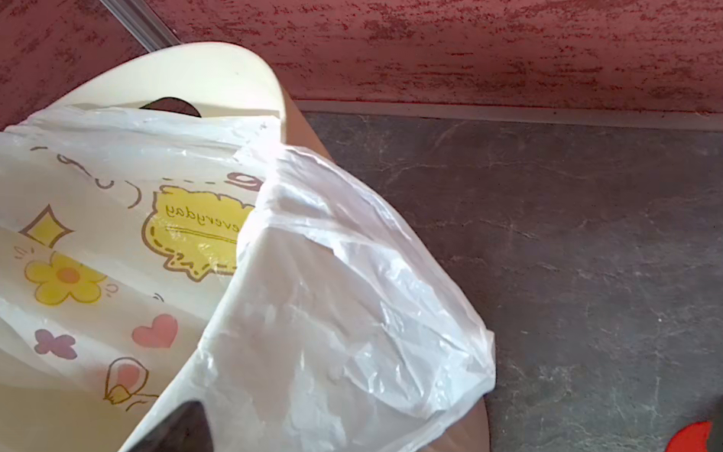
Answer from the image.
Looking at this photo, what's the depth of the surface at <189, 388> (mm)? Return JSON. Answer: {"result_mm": 158}
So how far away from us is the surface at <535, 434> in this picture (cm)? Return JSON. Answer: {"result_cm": 38.9}
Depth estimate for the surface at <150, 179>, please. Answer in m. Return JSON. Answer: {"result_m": 0.338}
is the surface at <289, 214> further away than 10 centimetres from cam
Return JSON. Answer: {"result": true}
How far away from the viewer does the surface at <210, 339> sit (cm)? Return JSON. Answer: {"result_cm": 16.2}
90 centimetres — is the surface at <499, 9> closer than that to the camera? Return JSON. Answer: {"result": true}
